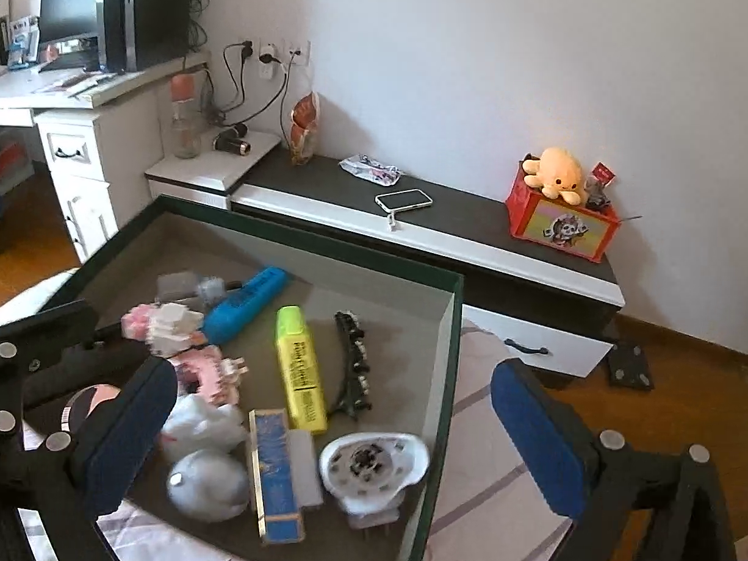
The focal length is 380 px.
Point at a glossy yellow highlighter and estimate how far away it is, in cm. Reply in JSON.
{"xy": [301, 377], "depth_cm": 24.1}
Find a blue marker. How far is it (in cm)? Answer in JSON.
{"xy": [244, 304], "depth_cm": 28.3}
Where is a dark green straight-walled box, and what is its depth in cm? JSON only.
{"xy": [452, 356], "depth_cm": 22.9}
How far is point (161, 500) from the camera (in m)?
0.171
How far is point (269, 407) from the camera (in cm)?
23.3
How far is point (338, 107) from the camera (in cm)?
112.3
